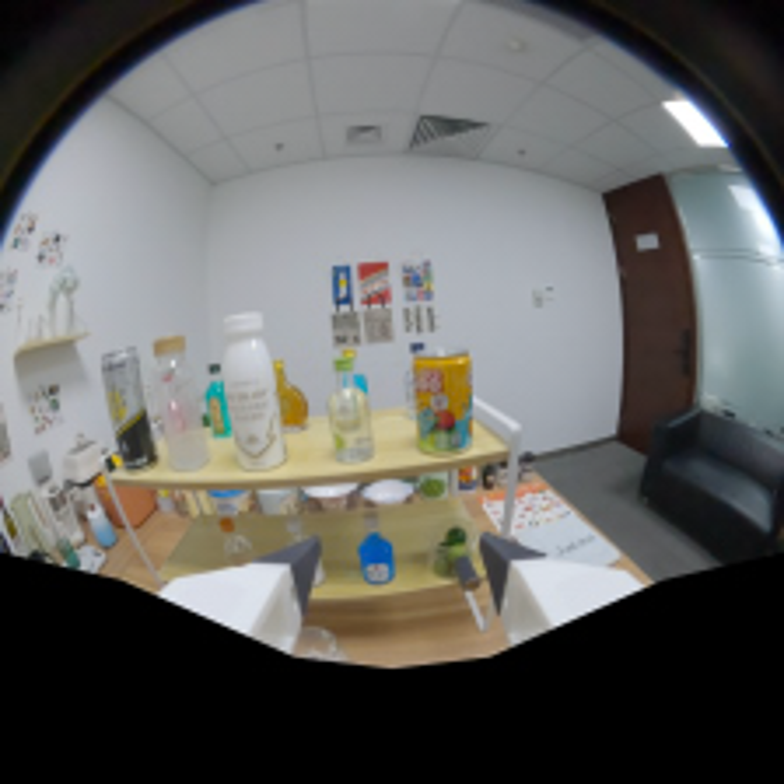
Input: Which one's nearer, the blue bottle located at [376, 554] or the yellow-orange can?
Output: yellow-orange can
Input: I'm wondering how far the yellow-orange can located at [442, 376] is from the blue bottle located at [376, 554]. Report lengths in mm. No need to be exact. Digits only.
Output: 209
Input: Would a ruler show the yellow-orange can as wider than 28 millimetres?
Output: Yes
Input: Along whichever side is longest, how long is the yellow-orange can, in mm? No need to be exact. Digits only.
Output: 92
